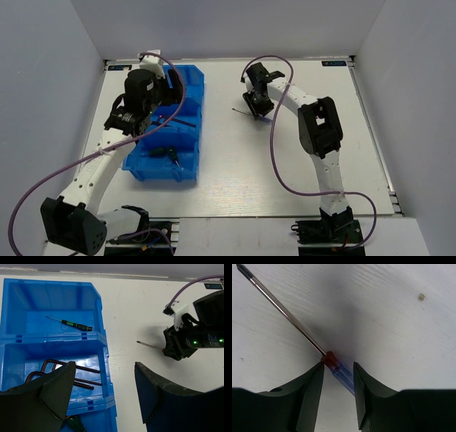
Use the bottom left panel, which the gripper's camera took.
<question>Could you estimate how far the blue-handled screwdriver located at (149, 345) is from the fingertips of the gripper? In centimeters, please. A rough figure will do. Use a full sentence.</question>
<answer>From the end effector fingertips to the blue-handled screwdriver located at (149, 345) it is 36 cm.</answer>
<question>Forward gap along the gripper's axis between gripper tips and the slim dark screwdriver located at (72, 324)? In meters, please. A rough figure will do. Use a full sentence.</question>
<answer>Counting only the direction the gripper points, the slim dark screwdriver located at (72, 324) is ahead of the jaw tips by 0.25 m.</answer>
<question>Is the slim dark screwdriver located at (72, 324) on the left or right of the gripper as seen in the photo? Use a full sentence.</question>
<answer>Aligning the TCP with the slim dark screwdriver located at (72, 324) requires a shift to the left.</answer>
